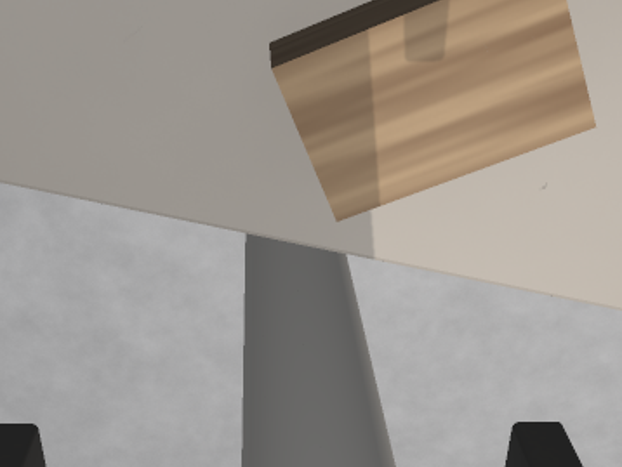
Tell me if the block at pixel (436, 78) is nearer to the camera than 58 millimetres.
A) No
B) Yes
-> A)
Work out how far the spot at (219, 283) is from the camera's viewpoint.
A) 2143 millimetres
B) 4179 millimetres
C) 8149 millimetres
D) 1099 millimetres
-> D)
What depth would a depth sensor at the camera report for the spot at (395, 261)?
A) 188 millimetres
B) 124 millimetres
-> A)
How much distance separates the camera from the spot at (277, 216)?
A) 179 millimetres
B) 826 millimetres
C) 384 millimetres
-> A)
